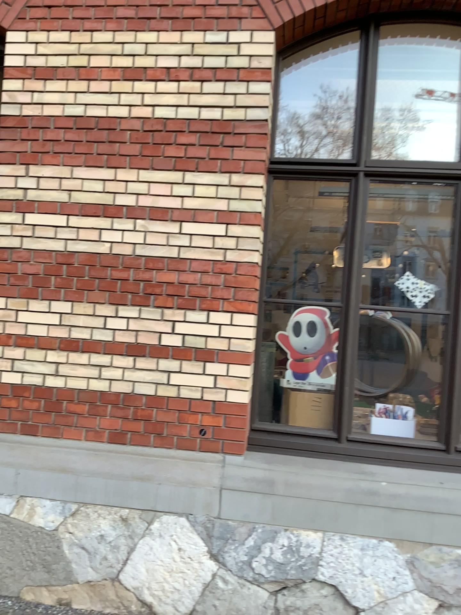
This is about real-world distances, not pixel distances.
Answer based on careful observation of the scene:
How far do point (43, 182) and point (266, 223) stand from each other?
1312 millimetres

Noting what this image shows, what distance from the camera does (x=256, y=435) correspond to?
2963mm

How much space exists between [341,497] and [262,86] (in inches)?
89.2

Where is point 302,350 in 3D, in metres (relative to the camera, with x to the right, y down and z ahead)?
(0.45, 0.31, 3.17)

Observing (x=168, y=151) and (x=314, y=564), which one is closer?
(x=314, y=564)

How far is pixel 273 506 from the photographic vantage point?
264 centimetres

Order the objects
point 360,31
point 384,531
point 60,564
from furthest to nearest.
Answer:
point 360,31
point 60,564
point 384,531

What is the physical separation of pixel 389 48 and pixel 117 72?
2049 mm

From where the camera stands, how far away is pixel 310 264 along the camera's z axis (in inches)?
119

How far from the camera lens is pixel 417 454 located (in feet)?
9.34

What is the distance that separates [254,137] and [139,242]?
87 cm

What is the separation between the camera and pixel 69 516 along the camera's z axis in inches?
109

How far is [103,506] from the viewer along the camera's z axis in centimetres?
275

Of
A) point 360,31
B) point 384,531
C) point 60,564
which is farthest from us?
point 360,31

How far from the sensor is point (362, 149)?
302 cm

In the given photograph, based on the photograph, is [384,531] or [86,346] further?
[86,346]

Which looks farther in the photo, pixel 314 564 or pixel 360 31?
pixel 360 31

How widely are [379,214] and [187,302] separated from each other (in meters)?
2.55

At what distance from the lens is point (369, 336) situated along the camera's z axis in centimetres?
300

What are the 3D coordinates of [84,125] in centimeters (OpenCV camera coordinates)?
(-83, -101, 291)

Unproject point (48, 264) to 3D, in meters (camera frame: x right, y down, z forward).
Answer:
(-1.04, -0.21, 2.92)

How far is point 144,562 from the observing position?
8.92ft

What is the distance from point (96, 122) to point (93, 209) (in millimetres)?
495
